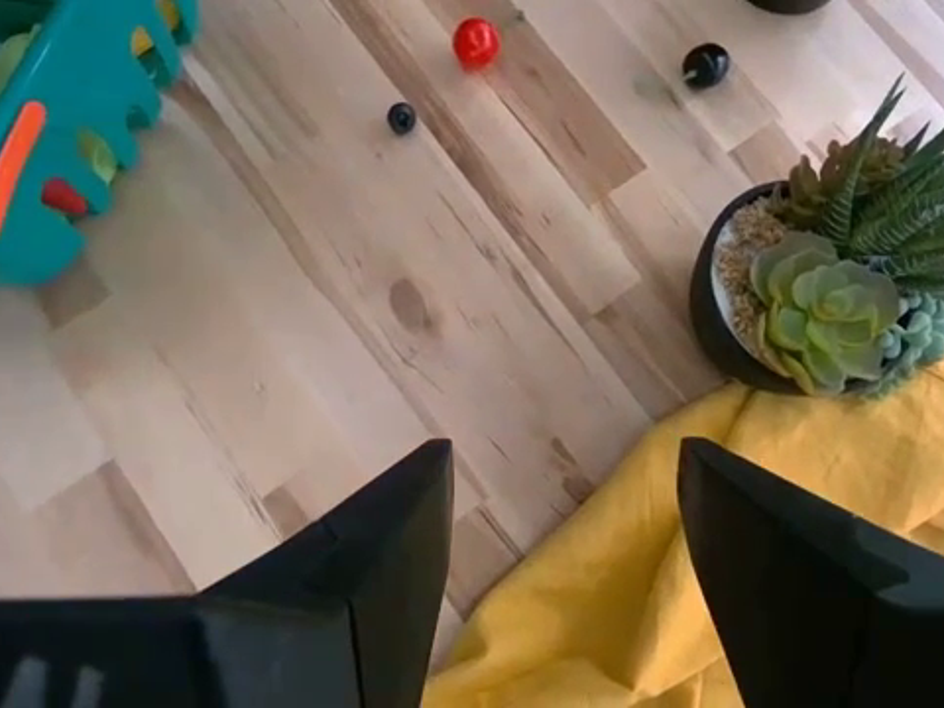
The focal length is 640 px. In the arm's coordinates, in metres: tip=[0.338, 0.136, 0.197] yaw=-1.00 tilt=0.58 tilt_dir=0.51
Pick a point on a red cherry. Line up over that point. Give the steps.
Red cherry: pixel (476, 42)
Where the gripper would land: (519, 486)
Offset right in the image ≈ -0.026 m
Offset up in the image ≈ 0.234 m
Image right, in the arm's axes = (cos(yaw), sin(yaw)) = (cos(-1.00), sin(-1.00)) = (0.540, -0.841)
Image up, in the arm's axes = (-sin(yaw), cos(yaw)) = (0.841, 0.540)
Move = offset right × image right + offset up × image up = -0.026 × (0.540, -0.841) + 0.234 × (0.841, 0.540) = (0.183, 0.148) m
Target = tip + move = (0.338, 0.136) + (0.183, 0.148) = (0.521, 0.284) m
Distance to move = √(0.183² + 0.148²) = 0.235 m
Already lined up (within 0.02 m)? 0.235 ≥ 0.02, so no
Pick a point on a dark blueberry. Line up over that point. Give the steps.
Dark blueberry: pixel (705, 67)
Where the gripper would land: (519, 486)
Offset right in the image ≈ 0.102 m
Offset up in the image ≈ 0.229 m
Image right, in the arm's axes = (cos(yaw), sin(yaw)) = (cos(-1.00), sin(-1.00)) = (0.540, -0.841)
Image up, in the arm's axes = (-sin(yaw), cos(yaw)) = (0.841, 0.540)
Move = offset right × image right + offset up × image up = 0.102 × (0.540, -0.841) + 0.229 × (0.841, 0.540) = (0.248, 0.038) m
Target = tip + move = (0.338, 0.136) + (0.248, 0.038) = (0.586, 0.174) m
Distance to move = √(0.248² + 0.038²) = 0.251 m
Already lined up (within 0.02 m)? 0.251 ≥ 0.02, so no
